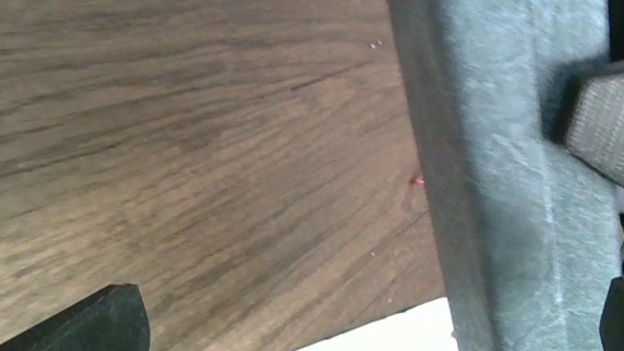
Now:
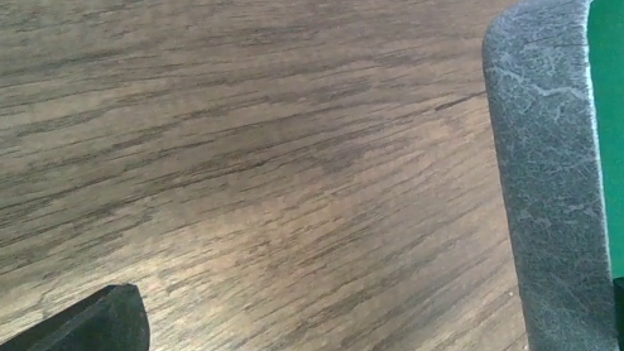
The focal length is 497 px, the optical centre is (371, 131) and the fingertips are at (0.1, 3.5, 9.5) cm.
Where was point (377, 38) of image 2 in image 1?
[229, 23]
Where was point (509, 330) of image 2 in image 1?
[373, 286]
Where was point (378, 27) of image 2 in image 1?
[230, 12]
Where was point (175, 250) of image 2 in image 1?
[22, 235]
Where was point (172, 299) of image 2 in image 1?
[22, 285]
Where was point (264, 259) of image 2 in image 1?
[123, 238]
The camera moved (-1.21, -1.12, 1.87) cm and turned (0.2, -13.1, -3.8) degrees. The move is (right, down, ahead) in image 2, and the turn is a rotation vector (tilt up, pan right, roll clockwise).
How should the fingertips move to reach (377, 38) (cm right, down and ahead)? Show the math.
Same point in image 1: (229, 23)
Lens distortion: small
Without the rotation = (229, 23) rotated by (-0.2, 13.1, 3.8) degrees = (353, 24)
Shift in x = 353 − 377 = -24 px
Pixels from centre = 353 − 371 = -18 px
Depth = (focal length × move right − pixels from centre × move ahead) / shift = (497 × (-1.21) − (-18) × 1.87) / (-24) = (-601.37 − (-33.66)) / (-24) = -567.71 / (-24) = 23.7 cm
Right of the camera = (x − centre x) × depth / focal length = (377 − 371) × 23.7 / 497 = 0.3 cm
Down from the camera = (y − centre y) × depth / focal length = (38 − 131) × 23.7 / 497 = -4.4 cm
From the fingertips = (right, down, depth) − fingertips = (0.3, -4.4, 23.7) − (0.1, 3.5, 9.5) = (0.2, -7.9, 14.2) cm
If I closed now, would that point be between the fingertips? no
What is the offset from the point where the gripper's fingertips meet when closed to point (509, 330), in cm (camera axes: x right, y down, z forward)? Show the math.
Same point in image 1: (373, 286)
Lens distortion: small
Without the rotation = (373, 286) rotated by (-0.2, 13.1, 3.8) degrees = (478, 295)
Shift in y = 295 − 330 = -35 px
Pixels from centre = 295 − 131 = 164 px
Depth = (focal length × move down − pixels from centre × move ahead) / shift = (497 × (-1.12) − 164 × 1.87) / (-35) = (-556.64 − 306.68) / (-35) = -863.32 / (-35) = 24.7 cm
Right of the camera = (x − centre x) × depth / focal length = (509 − 371) × 24.7 / 497 = 6.9 cm
Down from the camera = (y − centre y) × depth / focal length = (330 − 131) × 24.7 / 497 = 9.9 cm
From the fingertips = (right, down, depth) − fingertips = (6.9, 9.9, 24.7) − (0.1, 3.5, 9.5) = (6.8, 6.4, 15.2) cm
If I closed now, would that point be between the fingertips? no
